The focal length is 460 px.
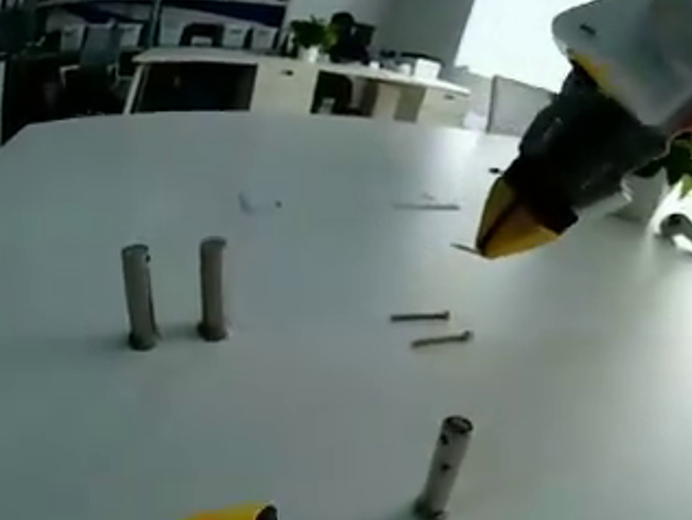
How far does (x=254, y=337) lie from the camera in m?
0.32

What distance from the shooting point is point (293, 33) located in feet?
10.46

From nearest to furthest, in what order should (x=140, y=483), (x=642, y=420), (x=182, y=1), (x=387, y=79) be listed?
(x=140, y=483) → (x=642, y=420) → (x=387, y=79) → (x=182, y=1)

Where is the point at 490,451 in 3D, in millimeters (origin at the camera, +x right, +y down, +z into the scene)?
(80, 112, 244)

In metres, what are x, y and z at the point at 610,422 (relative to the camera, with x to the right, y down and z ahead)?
(0.181, 0.115, 0.270)

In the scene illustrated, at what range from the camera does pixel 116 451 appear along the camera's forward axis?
8.56 inches

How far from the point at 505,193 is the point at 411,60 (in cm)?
383.6

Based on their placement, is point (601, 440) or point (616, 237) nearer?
point (601, 440)

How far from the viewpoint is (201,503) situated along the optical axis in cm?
19.9

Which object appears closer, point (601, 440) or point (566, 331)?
point (601, 440)

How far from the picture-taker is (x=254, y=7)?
4.60m

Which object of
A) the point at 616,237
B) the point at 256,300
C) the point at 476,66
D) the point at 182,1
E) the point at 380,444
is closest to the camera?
the point at 380,444

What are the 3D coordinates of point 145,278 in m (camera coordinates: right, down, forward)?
(-0.132, 0.008, 0.279)

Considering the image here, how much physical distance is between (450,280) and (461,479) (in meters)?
0.23

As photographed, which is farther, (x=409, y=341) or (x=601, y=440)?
(x=409, y=341)

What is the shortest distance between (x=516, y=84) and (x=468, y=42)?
2.80 meters

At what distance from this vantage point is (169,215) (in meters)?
0.49

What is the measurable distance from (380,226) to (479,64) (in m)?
3.92

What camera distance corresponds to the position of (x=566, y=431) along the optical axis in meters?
0.26

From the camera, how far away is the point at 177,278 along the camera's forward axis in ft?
1.24

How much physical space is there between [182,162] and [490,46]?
3.84 m

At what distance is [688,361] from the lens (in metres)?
0.35

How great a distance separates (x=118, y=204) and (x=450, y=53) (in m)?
4.41
